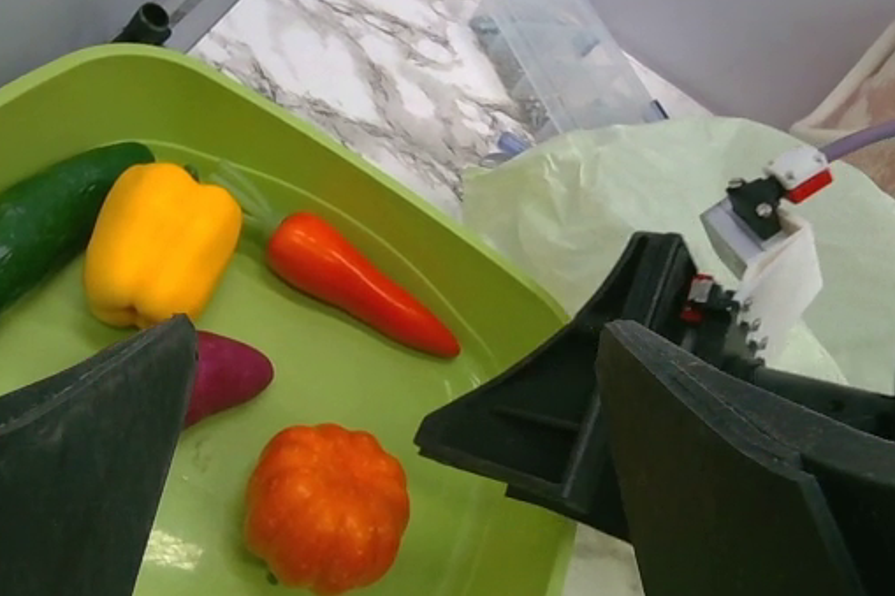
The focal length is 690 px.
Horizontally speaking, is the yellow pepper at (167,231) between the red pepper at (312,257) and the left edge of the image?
yes
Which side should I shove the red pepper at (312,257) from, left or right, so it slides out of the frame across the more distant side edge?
left
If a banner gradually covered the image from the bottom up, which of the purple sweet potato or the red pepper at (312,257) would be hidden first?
the purple sweet potato
